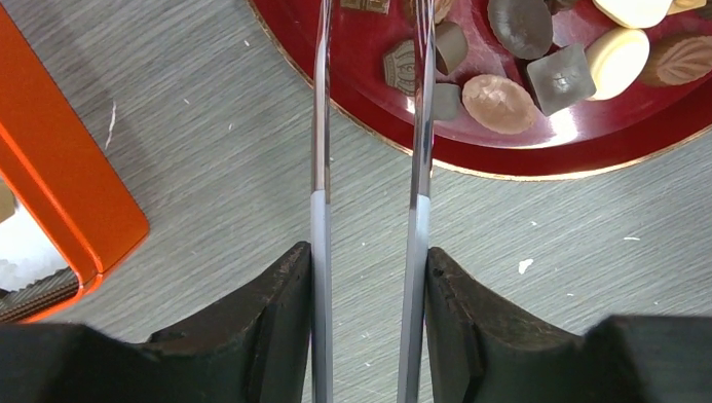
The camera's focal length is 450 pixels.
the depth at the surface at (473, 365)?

approx. 6.6 centimeters

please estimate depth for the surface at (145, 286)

approx. 26.6 centimeters

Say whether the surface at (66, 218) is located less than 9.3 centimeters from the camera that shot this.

no

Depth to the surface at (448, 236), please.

approx. 25.5 centimeters

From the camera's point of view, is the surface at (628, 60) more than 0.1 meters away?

yes

